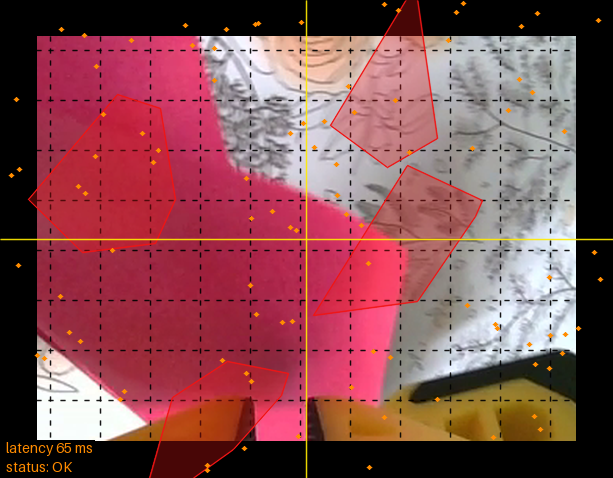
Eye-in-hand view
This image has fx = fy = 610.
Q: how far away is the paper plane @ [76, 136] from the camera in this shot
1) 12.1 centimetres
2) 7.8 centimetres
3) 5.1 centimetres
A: 2
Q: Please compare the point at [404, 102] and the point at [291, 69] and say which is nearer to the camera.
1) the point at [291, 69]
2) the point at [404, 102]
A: 1
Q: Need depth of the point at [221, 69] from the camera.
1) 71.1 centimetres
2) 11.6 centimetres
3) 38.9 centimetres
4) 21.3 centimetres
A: 2
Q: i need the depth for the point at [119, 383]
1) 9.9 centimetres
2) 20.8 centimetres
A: 1
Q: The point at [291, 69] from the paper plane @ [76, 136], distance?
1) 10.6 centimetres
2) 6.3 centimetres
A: 2
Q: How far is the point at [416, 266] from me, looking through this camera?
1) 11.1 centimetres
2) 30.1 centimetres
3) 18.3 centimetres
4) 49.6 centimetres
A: 3
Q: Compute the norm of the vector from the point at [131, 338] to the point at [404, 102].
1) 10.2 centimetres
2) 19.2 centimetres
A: 1
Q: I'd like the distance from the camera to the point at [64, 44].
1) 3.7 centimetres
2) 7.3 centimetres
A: 2
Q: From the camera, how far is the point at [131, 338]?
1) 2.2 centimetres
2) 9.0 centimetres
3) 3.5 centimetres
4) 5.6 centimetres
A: 2
